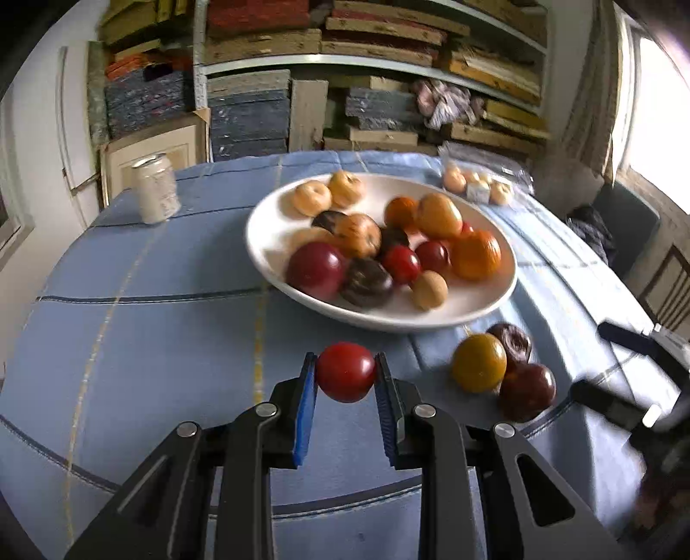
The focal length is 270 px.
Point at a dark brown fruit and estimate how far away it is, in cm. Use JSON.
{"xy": [528, 387], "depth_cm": 12.2}
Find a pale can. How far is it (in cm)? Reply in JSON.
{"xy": [154, 178], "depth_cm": 24.7}
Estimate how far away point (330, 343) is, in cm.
18.0
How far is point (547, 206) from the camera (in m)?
1.24
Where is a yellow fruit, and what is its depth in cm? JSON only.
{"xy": [480, 354], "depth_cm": 14.0}
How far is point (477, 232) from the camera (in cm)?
20.5
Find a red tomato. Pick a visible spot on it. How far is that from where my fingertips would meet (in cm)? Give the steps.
Where the fingertips would meet: pixel (346, 362), depth ≈ 13.1 cm
Red tomato: pixel (346, 376), depth ≈ 10.7 cm
Ahead = object depth - fingertip depth = 10.7 - 13.1 = -2.4 cm
Right of the fingertips ≈ 0.0 cm
Down from the fingertips ≈ 0.0 cm
Straight-line distance = sqrt(ahead^2 + right^2 + down^2) = sqrt((-2.4)^2 + 0.0^2 + 0.0^2) = 2.4 cm
